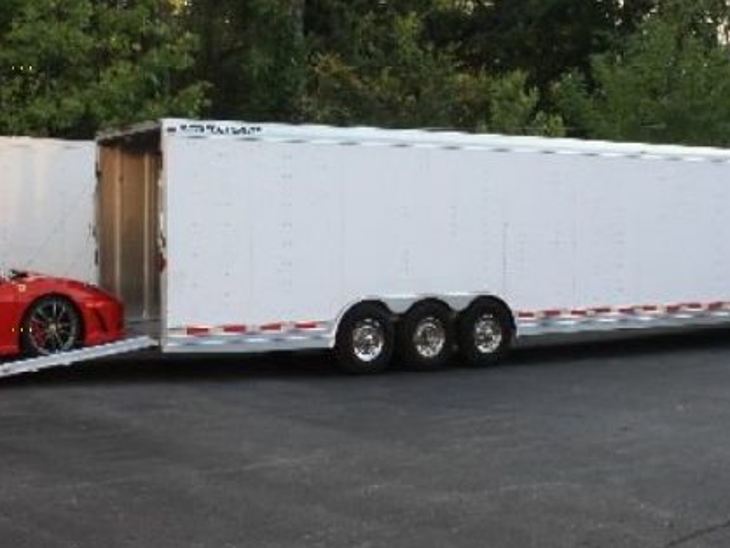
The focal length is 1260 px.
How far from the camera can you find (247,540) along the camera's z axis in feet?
22.4

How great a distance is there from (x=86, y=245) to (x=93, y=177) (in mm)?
975

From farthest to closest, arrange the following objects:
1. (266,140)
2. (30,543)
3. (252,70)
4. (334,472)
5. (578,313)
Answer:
(252,70) → (578,313) → (266,140) → (334,472) → (30,543)

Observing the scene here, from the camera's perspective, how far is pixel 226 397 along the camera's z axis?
1256 cm

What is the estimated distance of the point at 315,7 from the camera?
33850 mm

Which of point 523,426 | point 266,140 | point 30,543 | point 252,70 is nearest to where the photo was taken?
point 30,543

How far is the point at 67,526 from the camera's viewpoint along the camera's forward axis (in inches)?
279

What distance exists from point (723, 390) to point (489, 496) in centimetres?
592

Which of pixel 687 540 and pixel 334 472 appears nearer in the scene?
pixel 687 540

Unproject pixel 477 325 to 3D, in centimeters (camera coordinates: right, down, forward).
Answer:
(134, 61, 1503)

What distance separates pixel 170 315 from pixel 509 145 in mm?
4781

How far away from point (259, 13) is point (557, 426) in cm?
1939

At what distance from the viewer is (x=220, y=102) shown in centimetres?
2916

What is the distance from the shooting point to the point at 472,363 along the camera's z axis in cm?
1508

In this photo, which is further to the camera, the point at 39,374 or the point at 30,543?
the point at 39,374

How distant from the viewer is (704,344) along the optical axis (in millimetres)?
18172

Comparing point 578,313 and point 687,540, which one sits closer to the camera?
point 687,540

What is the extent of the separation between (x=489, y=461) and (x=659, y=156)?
29.1 feet

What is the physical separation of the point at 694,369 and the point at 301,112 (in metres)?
11.6

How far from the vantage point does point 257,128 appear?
13406 mm

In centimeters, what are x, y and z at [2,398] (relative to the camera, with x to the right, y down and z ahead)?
(-352, 121, 1227)

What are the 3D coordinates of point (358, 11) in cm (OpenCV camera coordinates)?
(-16, -705, 3367)

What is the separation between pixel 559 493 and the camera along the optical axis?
8.04 meters
